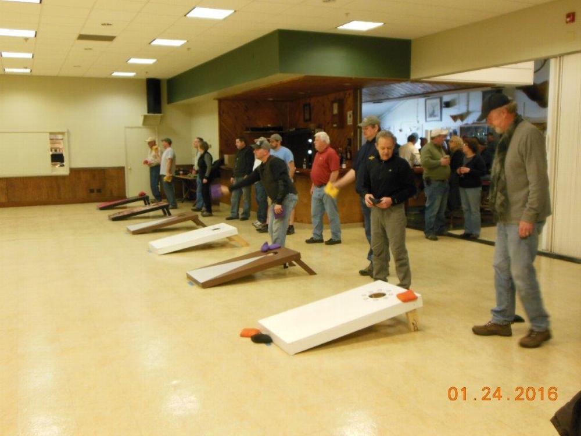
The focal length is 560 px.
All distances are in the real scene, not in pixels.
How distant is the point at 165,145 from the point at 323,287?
7748mm

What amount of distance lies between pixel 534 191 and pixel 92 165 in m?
12.7

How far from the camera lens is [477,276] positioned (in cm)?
600

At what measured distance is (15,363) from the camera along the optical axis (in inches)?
149

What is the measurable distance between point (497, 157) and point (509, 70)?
732 centimetres

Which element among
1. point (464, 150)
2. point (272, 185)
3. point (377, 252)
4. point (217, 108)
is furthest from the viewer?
point (217, 108)

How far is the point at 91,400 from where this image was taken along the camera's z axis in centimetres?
322

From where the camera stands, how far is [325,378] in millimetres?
3477

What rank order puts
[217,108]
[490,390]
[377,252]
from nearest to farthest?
[490,390], [377,252], [217,108]

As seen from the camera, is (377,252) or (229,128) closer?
(377,252)

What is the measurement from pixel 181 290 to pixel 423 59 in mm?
5705

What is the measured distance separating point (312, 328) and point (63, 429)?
1.74m

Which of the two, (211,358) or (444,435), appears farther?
(211,358)

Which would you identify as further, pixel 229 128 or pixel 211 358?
pixel 229 128

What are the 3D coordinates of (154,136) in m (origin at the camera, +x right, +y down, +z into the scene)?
(-3.63, -2.16, 14.98)

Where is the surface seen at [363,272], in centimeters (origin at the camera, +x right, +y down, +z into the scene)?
(79, 59, 607)

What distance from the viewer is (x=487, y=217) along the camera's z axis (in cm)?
1016

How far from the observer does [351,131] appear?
10.7 metres

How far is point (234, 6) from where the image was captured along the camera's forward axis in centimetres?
698

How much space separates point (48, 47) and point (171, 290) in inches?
253

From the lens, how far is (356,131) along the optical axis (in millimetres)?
10570

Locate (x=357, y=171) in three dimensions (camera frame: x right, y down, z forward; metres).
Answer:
(0.72, -0.51, 6.12)

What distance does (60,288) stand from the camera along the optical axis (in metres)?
5.74
